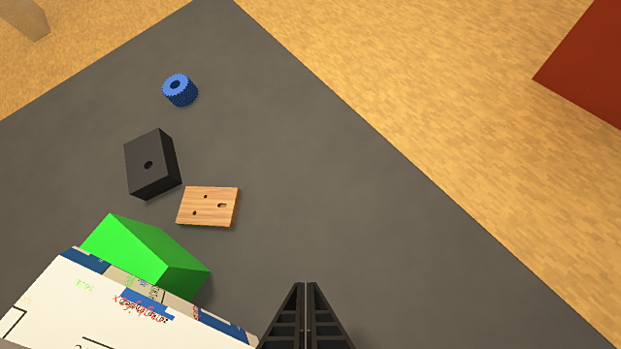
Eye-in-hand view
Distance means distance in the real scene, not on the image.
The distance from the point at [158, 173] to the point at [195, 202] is 5.2 centimetres.
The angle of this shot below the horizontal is 64 deg.
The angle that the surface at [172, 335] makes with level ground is 41 deg.
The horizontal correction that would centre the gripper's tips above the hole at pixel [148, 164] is 22.8 centimetres.
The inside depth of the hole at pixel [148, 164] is 0.7 centimetres.
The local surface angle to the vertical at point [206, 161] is 90 deg.
